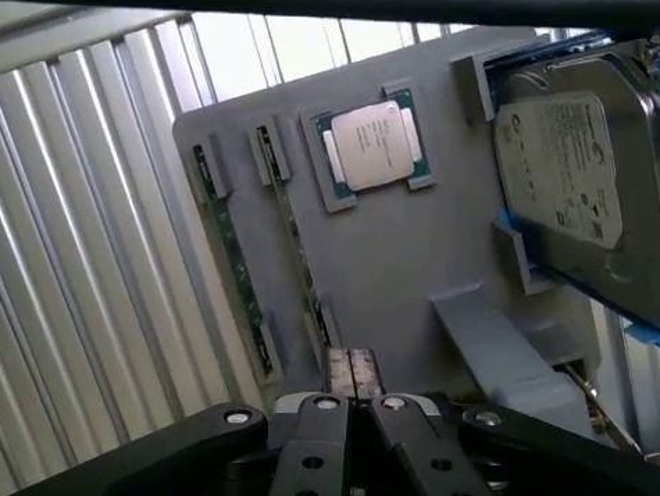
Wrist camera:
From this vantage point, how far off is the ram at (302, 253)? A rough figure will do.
approx. 32 centimetres
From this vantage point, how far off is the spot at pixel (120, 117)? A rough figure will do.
approx. 31 centimetres
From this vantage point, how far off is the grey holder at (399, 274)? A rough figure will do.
approx. 33 centimetres
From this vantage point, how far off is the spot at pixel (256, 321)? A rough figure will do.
approx. 31 centimetres
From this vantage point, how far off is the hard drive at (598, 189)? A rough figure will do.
approx. 21 centimetres
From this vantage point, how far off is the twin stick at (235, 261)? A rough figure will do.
approx. 31 centimetres
